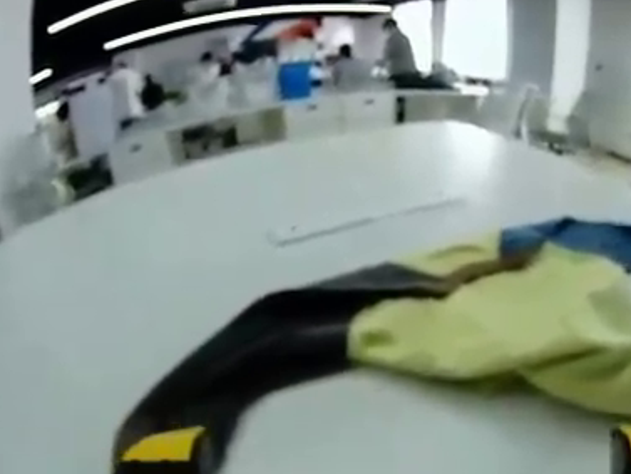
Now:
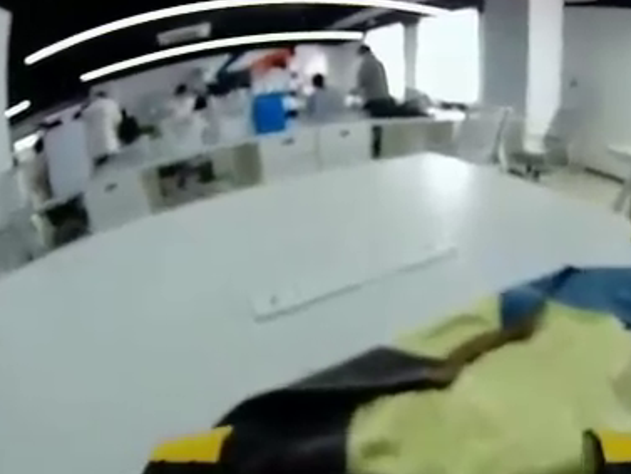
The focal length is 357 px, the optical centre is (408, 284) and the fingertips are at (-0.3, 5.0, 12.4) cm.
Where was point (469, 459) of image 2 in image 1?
[457, 351]
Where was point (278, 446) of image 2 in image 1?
[285, 331]
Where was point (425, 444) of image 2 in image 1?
[419, 337]
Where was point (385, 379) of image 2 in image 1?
[388, 285]
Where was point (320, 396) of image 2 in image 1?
[328, 294]
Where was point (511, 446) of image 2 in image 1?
[495, 342]
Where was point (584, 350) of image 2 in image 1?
[575, 283]
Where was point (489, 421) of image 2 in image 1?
[478, 324]
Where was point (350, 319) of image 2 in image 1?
[363, 245]
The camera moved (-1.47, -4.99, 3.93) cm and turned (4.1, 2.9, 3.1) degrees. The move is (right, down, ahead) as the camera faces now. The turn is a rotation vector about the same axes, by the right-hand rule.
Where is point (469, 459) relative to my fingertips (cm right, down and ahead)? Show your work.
Match in image 1: (457, 351)
Lens distortion: too large to triangulate
Depth by eye ≈ 20.9 cm
Right of the camera ≈ 4.0 cm
Down from the camera ≈ 11.3 cm
From the fingertips = (right, down, depth) - fingertips = (4.0, 11.3, 20.9) - (-0.3, 5.0, 12.4) = (4.3, 6.3, 8.5) cm
Is that point where the fingertips would close? no
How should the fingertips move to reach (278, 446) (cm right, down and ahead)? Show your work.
Match in image 1: (285, 331)
Lens distortion: too large to triangulate
Depth by eye ≈ 21.1 cm
Right of the camera ≈ -8.7 cm
Down from the camera ≈ 10.9 cm
From the fingertips = (right, down, depth) - fingertips = (-8.7, 10.9, 21.1) - (-0.3, 5.0, 12.4) = (-8.4, 5.9, 8.7) cm
Is that point where the fingertips would close? no
